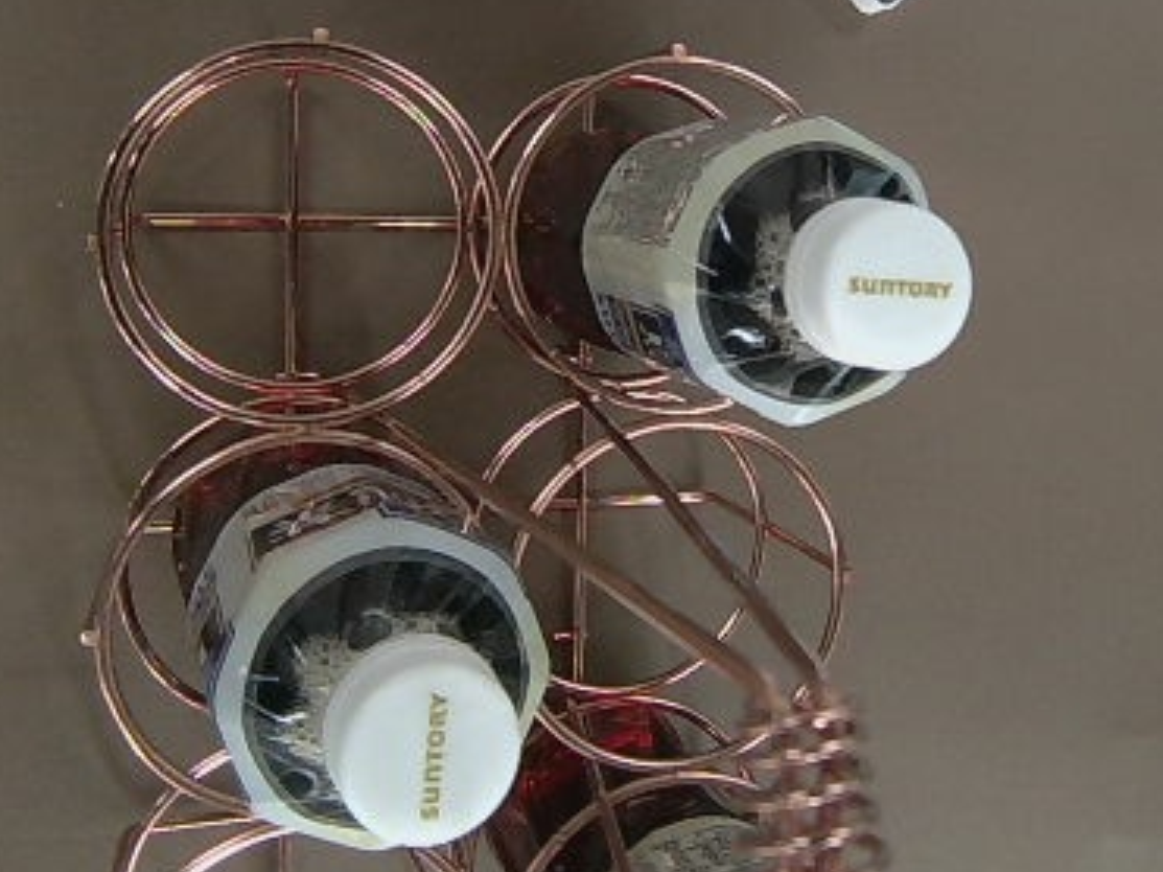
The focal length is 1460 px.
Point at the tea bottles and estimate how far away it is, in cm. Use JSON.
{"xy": [794, 277], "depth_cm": 26.6}
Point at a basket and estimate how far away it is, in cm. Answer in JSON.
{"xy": [296, 224], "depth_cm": 43.5}
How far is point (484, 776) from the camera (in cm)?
24.7
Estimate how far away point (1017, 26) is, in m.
0.510
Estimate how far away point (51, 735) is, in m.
0.420
